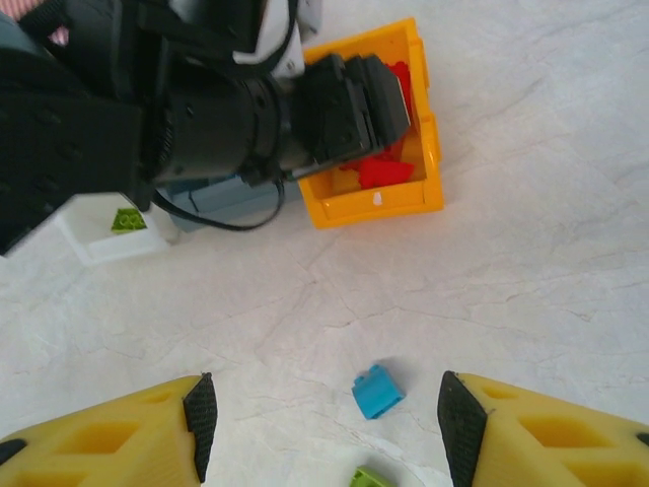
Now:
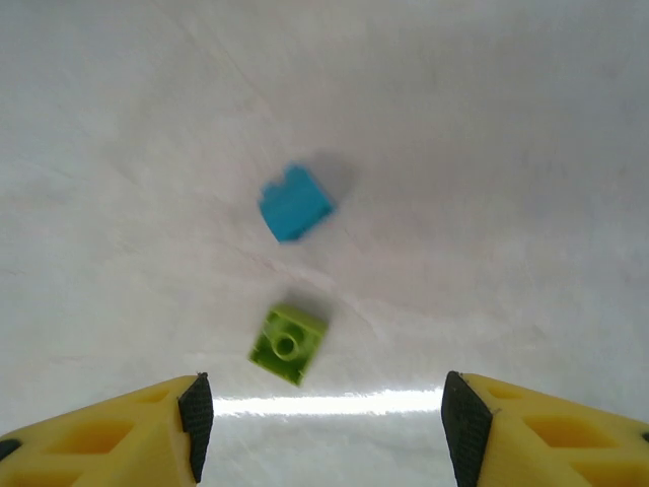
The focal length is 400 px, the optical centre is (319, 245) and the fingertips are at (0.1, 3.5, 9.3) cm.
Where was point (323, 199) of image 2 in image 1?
[395, 391]
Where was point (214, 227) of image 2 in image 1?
[319, 403]
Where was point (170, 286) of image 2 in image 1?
[284, 445]
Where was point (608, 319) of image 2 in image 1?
out of view
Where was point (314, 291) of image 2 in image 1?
[388, 459]
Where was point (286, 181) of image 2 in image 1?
[370, 374]
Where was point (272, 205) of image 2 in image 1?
[360, 390]
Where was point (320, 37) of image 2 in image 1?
[395, 285]
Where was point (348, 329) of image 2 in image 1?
out of view
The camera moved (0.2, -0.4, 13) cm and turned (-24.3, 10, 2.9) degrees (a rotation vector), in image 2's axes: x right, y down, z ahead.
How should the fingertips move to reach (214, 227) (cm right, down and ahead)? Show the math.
Same point in image 1: (319, 403)
Lens distortion: small
Corrected for the turn = (319, 403) rotated by (24.3, -10, -2.9) degrees = (253, 228)
Disparity in x = 253 - 214 = 39 px
Pixels from centre = 253 - 319 = -66 px
Depth = (focal length * move right - pixels from centre * move ahead) / disparity = (400 * 0.2 - (-66) * 13) / 39 = (80 - (-858)) / 39 = 938 / 39 = 24.1 cm
Right of the camera = (x - centre x) * depth / focal length = (214 - 319) * 24.1 / 400 = -6.3 cm
Down from the camera = (y - centre y) * depth / focal length = (227 - 245) * 24.1 / 400 = -1.1 cm
From the fingertips = (right, down, depth) - fingertips = (-6.3, -1.1, 24.1) - (0.1, 3.5, 9.3) = (-6.4, -4.6, 14.8) cm
Would the fingertips close on that exact spot? no
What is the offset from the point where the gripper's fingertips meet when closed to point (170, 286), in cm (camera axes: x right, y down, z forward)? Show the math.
Same point in image 1: (284, 445)
Lens distortion: small
Corrected for the turn = (284, 445) rotated by (24.3, -10, -2.9) degrees = (224, 266)
Disparity in x = 224 - 170 = 54 px
Pixels from centre = 224 - 319 = -95 px
Depth = (focal length * move right - pixels from centre * move ahead) / disparity = (400 * 0.2 - (-95) * 13) / 54 = (80 - (-1235)) / 54 = 1315 / 54 = 24.4 cm
Right of the camera = (x - centre x) * depth / focal length = (170 - 319) * 24.4 / 400 = -9.1 cm
Down from the camera = (y - centre y) * depth / focal length = (286 - 245) * 24.4 / 400 = 2.5 cm
From the fingertips = (right, down, depth) - fingertips = (-9.1, 2.5, 24.4) - (0.1, 3.5, 9.3) = (-9.2, -1.0, 15.1) cm
Would the fingertips close on that exact spot? no
